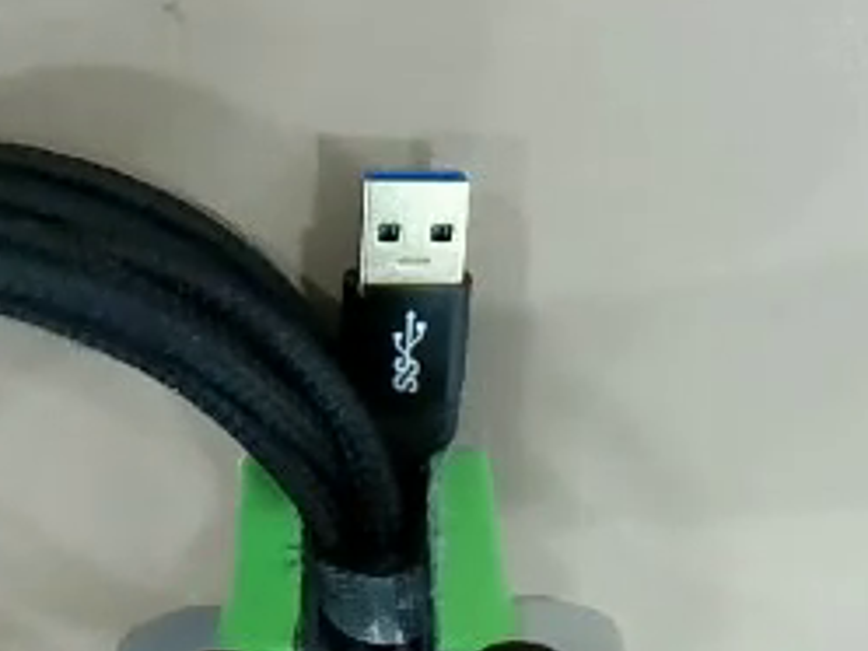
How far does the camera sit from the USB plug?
14cm.

